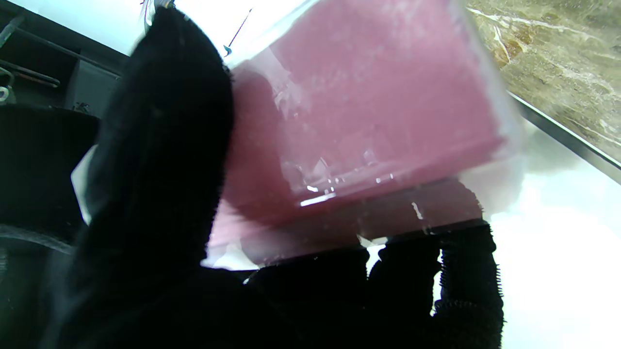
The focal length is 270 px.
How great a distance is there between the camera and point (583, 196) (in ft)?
1.340

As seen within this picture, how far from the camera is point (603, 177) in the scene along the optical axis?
397 mm

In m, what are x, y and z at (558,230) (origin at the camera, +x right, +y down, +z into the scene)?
(0.392, 0.084, 0.420)

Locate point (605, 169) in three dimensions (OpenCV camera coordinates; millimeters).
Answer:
(442, -13, 393)

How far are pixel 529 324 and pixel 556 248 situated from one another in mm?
127

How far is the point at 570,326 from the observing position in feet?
1.252

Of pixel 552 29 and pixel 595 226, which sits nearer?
pixel 552 29

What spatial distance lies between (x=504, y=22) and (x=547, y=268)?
14.93 inches

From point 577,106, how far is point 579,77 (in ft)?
0.216

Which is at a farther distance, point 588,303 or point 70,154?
point 588,303

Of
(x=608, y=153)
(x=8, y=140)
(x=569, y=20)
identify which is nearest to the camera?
(x=8, y=140)

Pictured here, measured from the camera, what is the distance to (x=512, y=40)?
0.303 meters

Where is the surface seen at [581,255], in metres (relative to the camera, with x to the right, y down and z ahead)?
(0.406, 0.117, 0.395)

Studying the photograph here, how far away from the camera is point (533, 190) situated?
1.497ft

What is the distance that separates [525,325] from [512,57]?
1.333ft

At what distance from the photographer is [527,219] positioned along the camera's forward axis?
1.483 ft

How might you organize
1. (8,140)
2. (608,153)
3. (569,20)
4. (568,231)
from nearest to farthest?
(8,140), (569,20), (608,153), (568,231)

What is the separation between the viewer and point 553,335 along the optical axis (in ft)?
1.282

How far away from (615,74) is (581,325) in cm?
36.5

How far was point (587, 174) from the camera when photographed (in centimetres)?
41.2

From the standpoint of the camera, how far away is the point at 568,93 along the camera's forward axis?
0.298 meters

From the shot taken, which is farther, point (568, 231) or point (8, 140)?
point (568, 231)

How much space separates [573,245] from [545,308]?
0.348 ft
